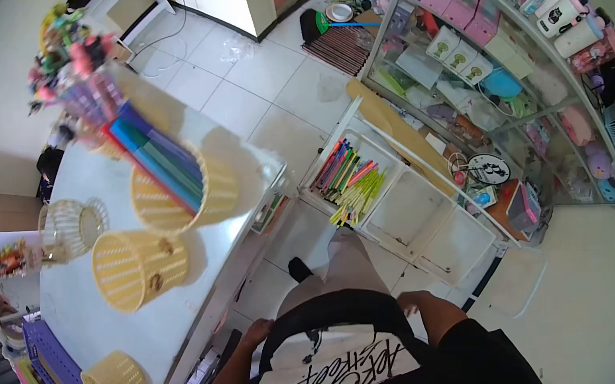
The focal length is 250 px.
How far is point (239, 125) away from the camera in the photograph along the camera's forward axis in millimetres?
1396

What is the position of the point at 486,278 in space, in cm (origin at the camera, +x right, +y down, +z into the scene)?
(116.6, 57.5, 122.1)

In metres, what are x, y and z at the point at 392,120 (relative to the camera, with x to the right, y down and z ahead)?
(0.452, -0.380, 1.213)

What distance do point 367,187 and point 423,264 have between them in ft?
1.34

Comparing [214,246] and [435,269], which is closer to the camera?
[214,246]

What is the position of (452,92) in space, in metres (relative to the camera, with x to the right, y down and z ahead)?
(0.697, -0.479, 0.960)

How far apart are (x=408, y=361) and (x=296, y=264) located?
109.7cm

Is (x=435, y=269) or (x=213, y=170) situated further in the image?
(x=435, y=269)

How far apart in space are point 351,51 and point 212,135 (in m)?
1.40

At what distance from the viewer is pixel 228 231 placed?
0.28 m

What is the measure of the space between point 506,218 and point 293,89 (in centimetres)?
148.0

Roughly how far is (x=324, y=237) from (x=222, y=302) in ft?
2.63

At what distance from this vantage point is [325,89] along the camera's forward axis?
1.31m

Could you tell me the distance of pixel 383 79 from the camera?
1.20 metres

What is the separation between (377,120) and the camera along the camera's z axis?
4.153 ft

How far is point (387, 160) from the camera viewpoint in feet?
3.07

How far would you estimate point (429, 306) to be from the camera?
1.655 feet

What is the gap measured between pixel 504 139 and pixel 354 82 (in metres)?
1.02

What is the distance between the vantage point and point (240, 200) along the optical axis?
0.919ft

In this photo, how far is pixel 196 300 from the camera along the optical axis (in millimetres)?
277
